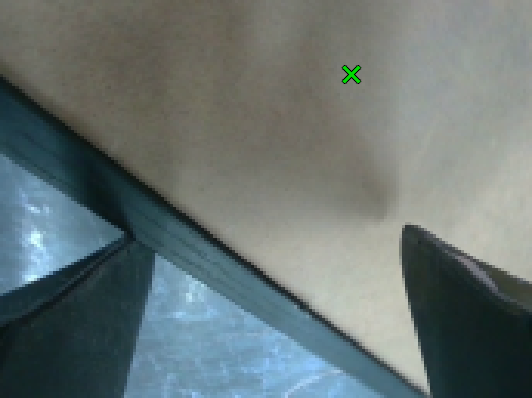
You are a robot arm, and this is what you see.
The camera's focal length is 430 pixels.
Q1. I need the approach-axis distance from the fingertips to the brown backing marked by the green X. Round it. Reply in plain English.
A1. Something like 0.02 meters.

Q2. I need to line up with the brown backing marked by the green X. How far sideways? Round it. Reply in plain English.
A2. It's 0.02 meters to the right.

